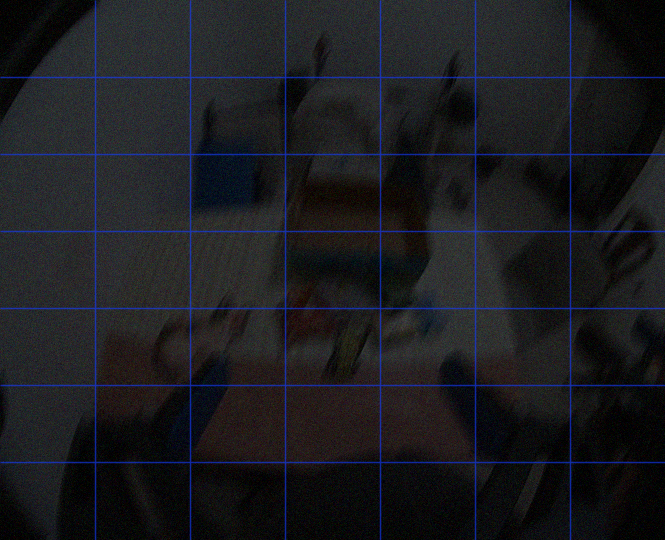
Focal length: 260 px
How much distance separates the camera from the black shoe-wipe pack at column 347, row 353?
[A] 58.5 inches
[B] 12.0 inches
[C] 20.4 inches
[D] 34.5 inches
C

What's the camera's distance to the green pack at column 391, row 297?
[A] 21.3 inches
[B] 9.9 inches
A

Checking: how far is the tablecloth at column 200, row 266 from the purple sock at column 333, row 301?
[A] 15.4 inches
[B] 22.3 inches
A

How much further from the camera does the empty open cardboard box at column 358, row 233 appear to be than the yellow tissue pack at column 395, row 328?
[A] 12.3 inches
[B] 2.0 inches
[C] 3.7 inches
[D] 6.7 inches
D

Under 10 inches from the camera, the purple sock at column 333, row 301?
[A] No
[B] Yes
A

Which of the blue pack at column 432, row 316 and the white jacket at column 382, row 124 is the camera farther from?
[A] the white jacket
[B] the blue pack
A

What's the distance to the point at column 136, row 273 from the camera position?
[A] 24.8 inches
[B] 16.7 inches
A

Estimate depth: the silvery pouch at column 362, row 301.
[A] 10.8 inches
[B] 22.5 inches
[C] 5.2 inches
B

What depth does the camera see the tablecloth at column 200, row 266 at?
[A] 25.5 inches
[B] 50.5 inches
A

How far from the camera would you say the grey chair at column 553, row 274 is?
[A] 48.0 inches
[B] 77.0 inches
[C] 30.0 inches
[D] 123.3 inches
C

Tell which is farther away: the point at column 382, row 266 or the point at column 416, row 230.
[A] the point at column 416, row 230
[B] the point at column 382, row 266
A

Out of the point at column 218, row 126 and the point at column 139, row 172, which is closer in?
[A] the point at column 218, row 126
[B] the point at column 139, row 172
B

